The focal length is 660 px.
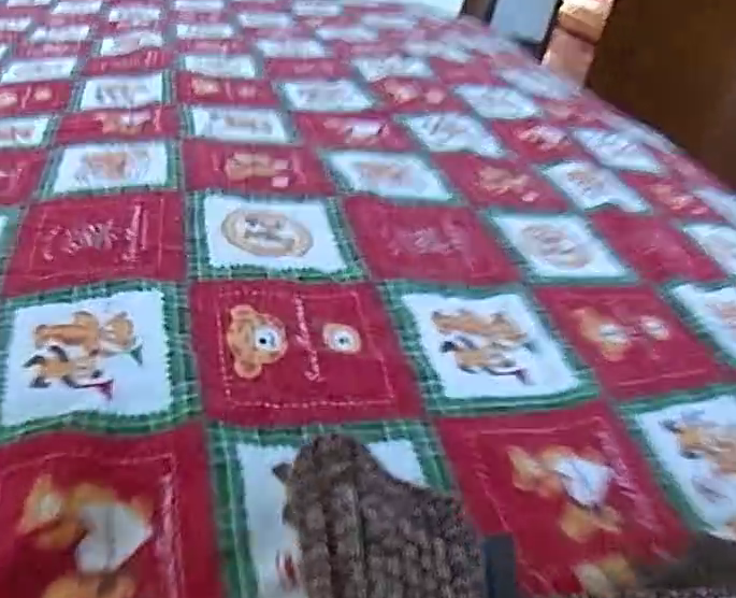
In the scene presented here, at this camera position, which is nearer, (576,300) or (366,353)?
(366,353)

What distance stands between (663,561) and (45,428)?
245mm

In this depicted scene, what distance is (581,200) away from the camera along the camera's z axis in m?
0.498

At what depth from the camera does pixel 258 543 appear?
0.205 meters

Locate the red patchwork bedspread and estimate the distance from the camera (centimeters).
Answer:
(287, 255), 35.0 centimeters

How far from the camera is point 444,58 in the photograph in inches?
30.75

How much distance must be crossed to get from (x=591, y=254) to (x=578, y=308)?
0.244 feet

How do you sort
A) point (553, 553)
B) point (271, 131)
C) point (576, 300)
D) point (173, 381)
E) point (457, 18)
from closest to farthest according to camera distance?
point (553, 553), point (173, 381), point (576, 300), point (271, 131), point (457, 18)

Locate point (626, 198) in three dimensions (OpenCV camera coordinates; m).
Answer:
(0.217, -0.090, 0.527)

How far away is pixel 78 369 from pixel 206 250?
106 millimetres

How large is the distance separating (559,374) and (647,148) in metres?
0.469

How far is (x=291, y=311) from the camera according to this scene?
31.1 cm

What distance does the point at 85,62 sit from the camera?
0.613 meters

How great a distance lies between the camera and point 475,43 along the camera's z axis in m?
0.934

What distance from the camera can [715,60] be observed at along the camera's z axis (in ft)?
6.712

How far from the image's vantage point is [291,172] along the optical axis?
0.442 m

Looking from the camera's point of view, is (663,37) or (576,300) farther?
(663,37)

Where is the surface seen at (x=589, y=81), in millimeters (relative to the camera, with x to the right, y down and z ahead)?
(950, -998, 2718)
